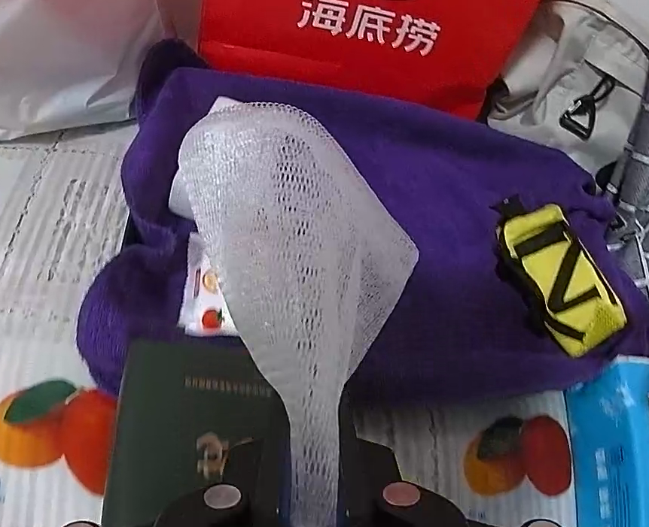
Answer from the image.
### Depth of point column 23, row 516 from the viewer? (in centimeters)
15.3 cm

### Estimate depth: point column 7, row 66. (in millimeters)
198 mm

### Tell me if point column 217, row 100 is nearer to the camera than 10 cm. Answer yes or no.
no

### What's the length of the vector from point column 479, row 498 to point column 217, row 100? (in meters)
0.280 m

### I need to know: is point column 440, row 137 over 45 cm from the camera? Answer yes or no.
no

